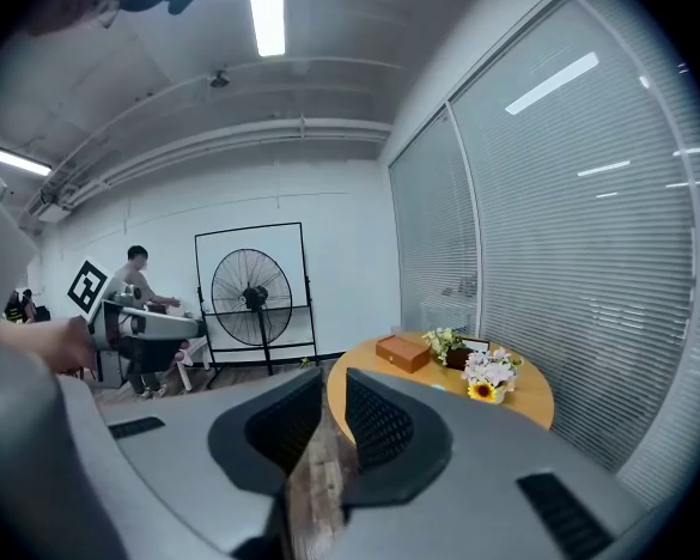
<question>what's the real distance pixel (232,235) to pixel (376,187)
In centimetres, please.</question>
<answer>Straight line: 190.4 centimetres.</answer>
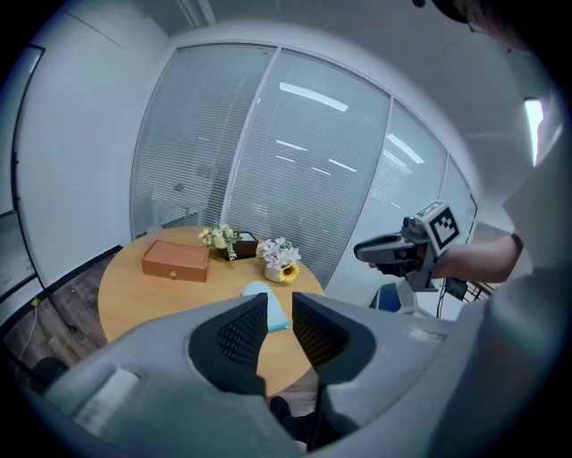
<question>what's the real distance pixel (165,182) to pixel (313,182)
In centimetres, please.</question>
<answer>Straight line: 130.1 centimetres.</answer>
